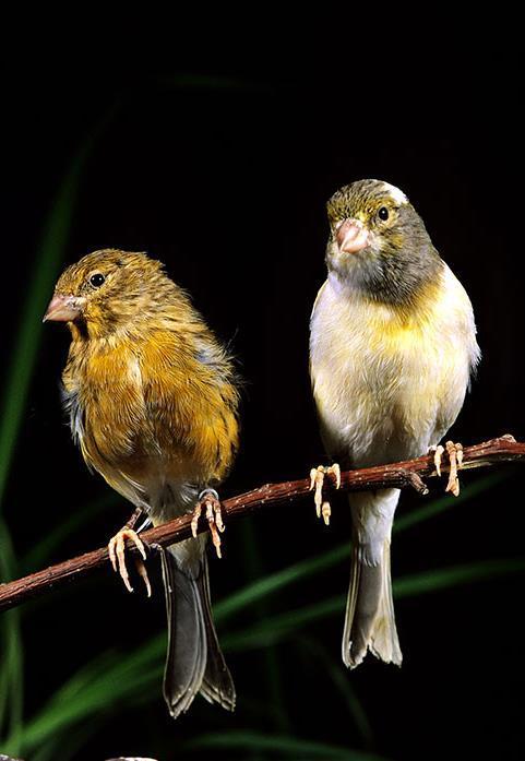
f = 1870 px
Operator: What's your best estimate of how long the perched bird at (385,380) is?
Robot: Estimated 5in.
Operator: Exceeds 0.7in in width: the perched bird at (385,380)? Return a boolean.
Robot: true
